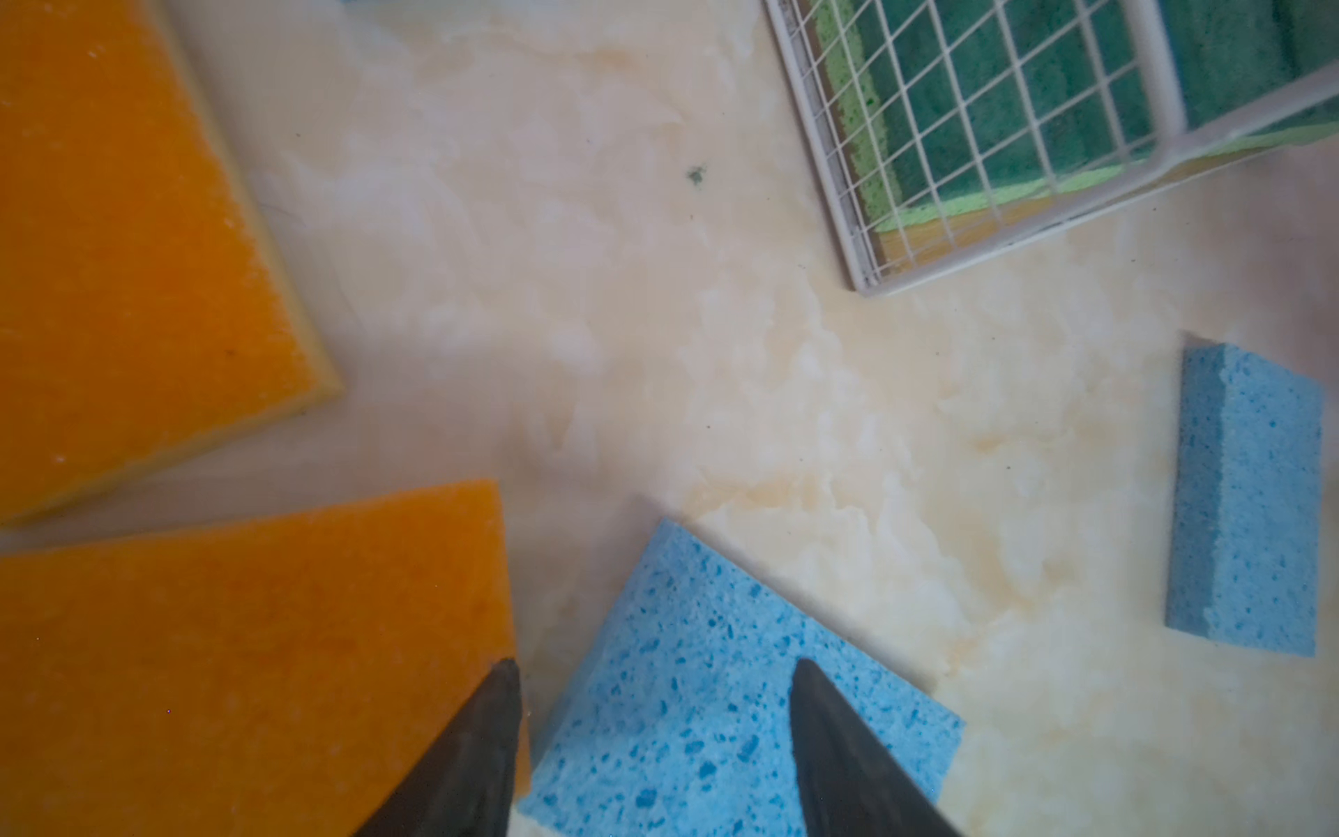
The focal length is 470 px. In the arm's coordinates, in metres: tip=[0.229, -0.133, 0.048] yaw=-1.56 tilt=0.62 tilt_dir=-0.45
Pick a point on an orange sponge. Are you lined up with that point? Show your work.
Orange sponge: pixel (252, 653)
Where the gripper would land if lowered straight down: (615, 637)
Gap right in the image ≈ -0.076 m
Gap up in the image ≈ 0.007 m, after correcting for the viewing angle (in raw pixels, the point is below the landing spot)
Image right, in the arm's axes = (cos(yaw), sin(yaw)) = (cos(-1.56), sin(-1.56)) = (0.011, -1.000)
Image up, in the arm's axes = (-sin(yaw), cos(yaw)) = (1.000, 0.011)
Move = gap right * image right + gap up * image up = -0.076 * (0.011, -1.000) + 0.007 * (1.000, 0.011) = (0.006, 0.076) m
Goal = tip + move = (0.229, -0.133) + (0.006, 0.076) = (0.235, -0.057) m
Distance to move = sqrt(0.006^2 + 0.076^2) = 0.076 m
Lined up (within 0.02 m)? 0.076 >= 0.02, so no
